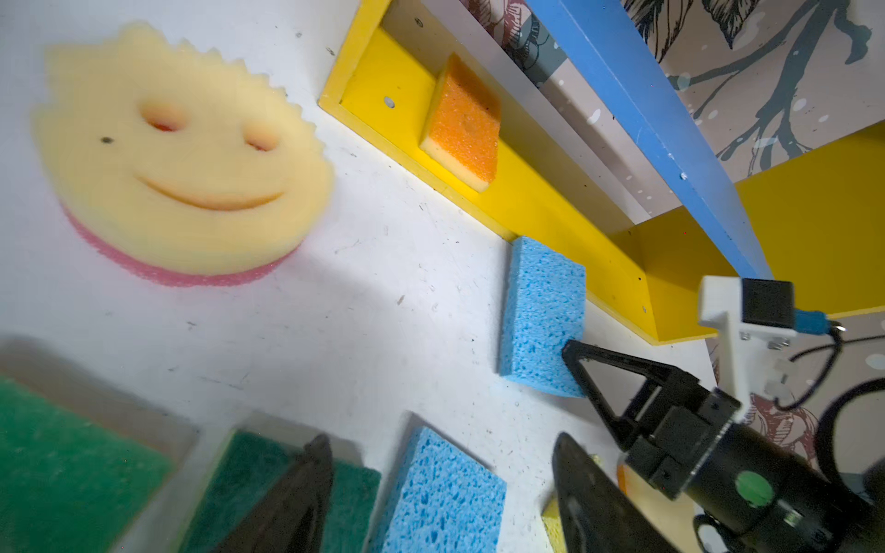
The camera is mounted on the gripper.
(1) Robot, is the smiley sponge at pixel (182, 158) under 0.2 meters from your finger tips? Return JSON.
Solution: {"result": true}
